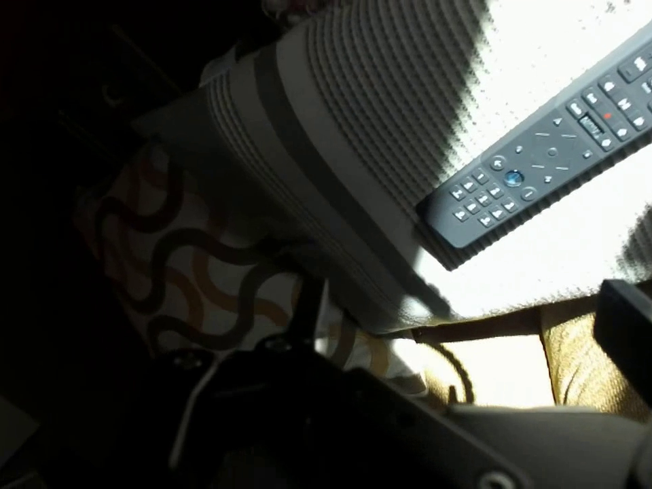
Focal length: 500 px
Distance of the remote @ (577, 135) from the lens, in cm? 26.3 cm
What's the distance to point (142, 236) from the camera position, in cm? 66.8 cm
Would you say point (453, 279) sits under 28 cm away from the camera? no
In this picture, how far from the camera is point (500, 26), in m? 0.249 m
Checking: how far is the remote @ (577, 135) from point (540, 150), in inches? 0.8 in
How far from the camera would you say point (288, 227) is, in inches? 15.9 in
